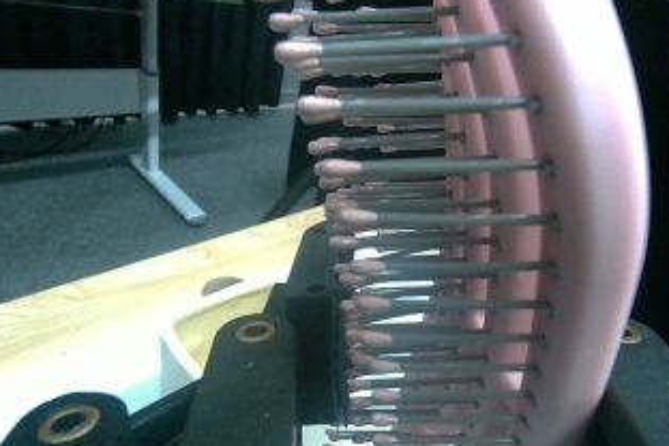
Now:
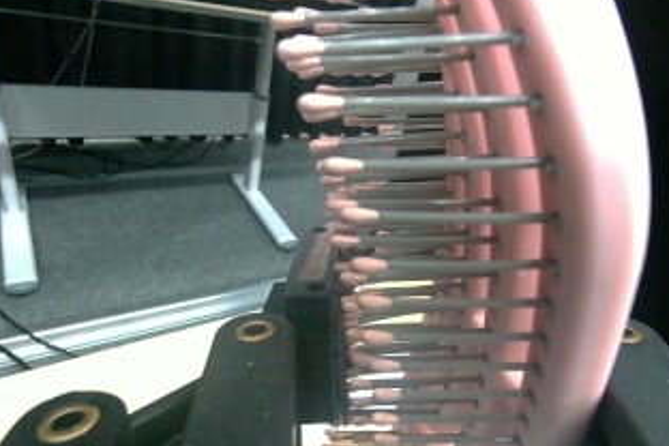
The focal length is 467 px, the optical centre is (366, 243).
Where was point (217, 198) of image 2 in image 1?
[116, 181]
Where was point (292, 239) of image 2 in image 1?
[201, 214]
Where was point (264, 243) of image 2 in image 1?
[173, 221]
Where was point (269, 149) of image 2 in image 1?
[165, 128]
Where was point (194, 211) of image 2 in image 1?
[92, 196]
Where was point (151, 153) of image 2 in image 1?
[33, 140]
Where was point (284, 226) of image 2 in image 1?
[191, 202]
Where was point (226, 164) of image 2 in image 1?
[120, 146]
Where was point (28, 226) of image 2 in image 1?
out of view
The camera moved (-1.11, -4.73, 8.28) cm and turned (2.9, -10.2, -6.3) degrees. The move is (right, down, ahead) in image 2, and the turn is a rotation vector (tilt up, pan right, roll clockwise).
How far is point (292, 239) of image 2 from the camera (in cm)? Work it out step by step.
In image 1: (201, 214)
Lens distortion: small
With the camera's turn undone = (201, 214) rotated by (-2.9, 10.2, 6.3) degrees = (293, 226)
Disparity in y = 226 - 239 = -13 px
Pixels from centre = 226 - 243 = -17 px
Depth = (focal length * move down - pixels from centre * move ahead) / disparity = (467 * (-4.73) - (-17) * 8.28) / (-13) = (-2208.91 - (-140.76)) / (-13) = -2068.15 / (-13) = 159.1 cm
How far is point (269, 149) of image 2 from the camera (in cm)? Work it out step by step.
In image 1: (165, 128)
Lens distortion: small
With the camera's turn undone = (165, 128) rotated by (-2.9, 10.2, 6.3) degrees = (270, 143)
Disparity in y = 143 - 149 = -6 px, too small to triangulate
Estimated depth ~ 216.1 cm
